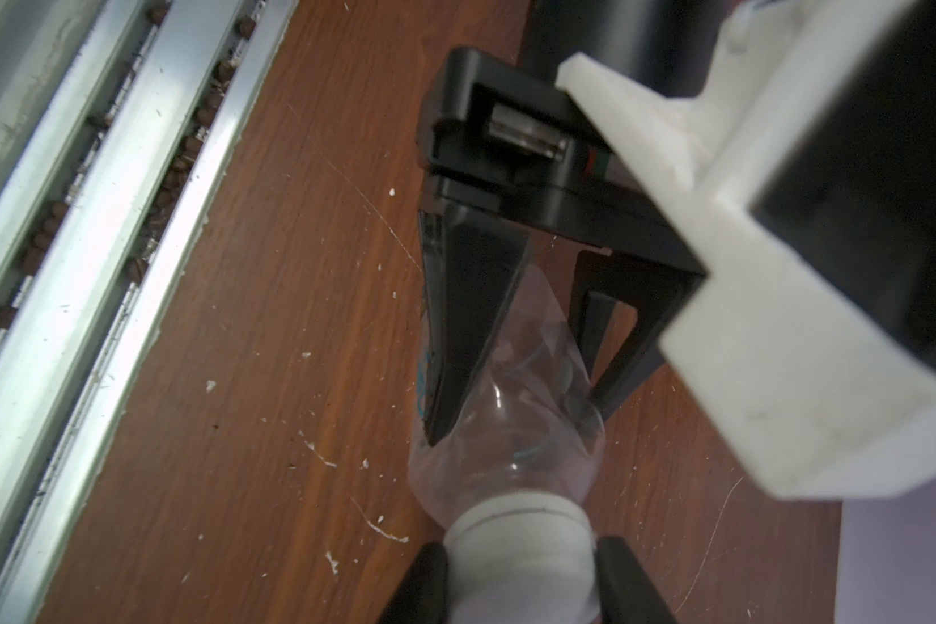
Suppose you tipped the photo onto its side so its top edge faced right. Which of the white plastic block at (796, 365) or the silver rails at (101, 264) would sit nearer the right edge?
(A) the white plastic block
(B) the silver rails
(B) the silver rails

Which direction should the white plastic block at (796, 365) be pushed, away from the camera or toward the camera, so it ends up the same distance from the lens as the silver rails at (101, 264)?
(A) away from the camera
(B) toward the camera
(A) away from the camera

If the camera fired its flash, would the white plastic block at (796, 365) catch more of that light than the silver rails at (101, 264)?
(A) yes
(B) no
(A) yes

